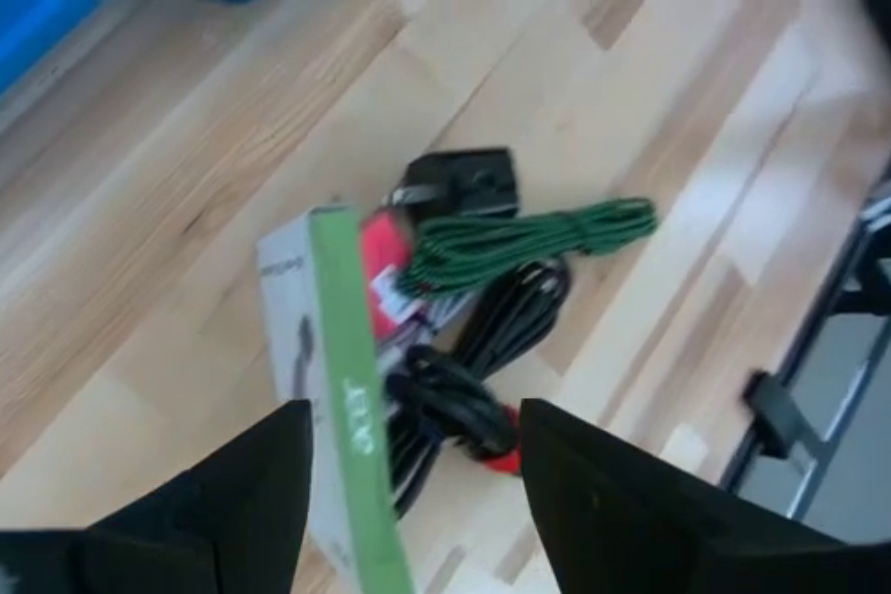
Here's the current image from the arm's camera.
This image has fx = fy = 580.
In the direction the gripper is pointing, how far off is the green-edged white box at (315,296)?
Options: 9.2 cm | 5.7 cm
5.7 cm

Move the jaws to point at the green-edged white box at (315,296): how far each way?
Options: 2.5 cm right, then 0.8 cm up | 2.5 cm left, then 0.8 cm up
2.5 cm left, then 0.8 cm up

